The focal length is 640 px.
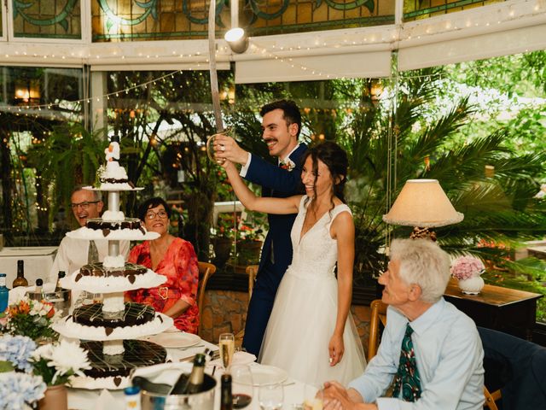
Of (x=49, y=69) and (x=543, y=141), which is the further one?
(x=49, y=69)

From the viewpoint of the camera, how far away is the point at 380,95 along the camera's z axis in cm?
478

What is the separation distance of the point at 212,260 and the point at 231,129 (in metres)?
1.14

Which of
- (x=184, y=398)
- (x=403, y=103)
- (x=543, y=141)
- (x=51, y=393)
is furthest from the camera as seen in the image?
(x=403, y=103)

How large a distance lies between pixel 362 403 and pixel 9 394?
1.09m

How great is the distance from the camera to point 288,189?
305 cm

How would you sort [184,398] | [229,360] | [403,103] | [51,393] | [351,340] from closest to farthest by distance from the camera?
[184,398] → [51,393] → [229,360] → [351,340] → [403,103]

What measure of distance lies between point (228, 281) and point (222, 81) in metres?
1.67

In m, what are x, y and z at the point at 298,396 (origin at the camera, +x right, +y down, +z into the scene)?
(0.08, 0.61, 2.02)

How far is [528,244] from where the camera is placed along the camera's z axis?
404cm

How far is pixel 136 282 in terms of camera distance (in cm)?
213

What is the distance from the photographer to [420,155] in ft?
15.1

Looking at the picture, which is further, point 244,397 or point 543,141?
point 543,141

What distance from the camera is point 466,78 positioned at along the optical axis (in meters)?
4.32

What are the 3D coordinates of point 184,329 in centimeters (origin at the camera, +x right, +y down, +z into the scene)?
(-48, 68, 349)

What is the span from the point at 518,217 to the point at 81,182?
3186mm

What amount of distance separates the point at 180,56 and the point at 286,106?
7.76 ft

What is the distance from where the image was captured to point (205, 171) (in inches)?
214

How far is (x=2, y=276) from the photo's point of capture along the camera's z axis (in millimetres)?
2811

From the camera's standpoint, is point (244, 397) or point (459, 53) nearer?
point (244, 397)

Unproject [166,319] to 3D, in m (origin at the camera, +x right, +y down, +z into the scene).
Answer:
(-0.38, 0.41, 2.28)

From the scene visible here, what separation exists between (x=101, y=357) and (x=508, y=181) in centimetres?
296

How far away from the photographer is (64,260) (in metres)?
4.01
